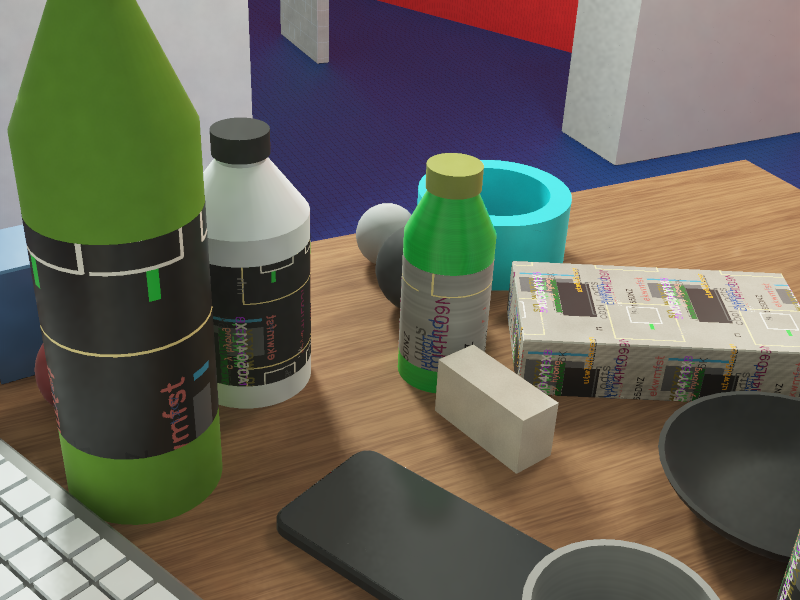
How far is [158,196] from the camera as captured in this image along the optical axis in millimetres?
406

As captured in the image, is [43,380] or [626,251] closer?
[43,380]

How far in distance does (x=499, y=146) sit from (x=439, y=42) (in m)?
0.797

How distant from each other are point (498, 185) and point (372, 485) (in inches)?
12.08

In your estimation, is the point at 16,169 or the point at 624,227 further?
the point at 624,227

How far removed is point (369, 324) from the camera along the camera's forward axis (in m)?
0.641

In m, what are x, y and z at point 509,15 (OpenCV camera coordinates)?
(0.338, -0.878, 3.167)

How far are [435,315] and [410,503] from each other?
0.362 feet

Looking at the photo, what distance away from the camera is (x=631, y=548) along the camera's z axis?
0.362 metres

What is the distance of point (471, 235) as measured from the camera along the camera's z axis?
536 millimetres

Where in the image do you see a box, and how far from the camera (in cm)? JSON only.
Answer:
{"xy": [652, 331], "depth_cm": 57.7}

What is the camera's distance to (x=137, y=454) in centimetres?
46.3

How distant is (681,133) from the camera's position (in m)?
2.408

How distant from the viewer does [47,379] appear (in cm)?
52.4

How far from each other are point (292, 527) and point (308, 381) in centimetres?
12.6

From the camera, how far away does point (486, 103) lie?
2.684 m

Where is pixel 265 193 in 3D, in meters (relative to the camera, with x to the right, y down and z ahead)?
(-0.068, -0.054, 0.515)

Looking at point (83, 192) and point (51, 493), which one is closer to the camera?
point (83, 192)
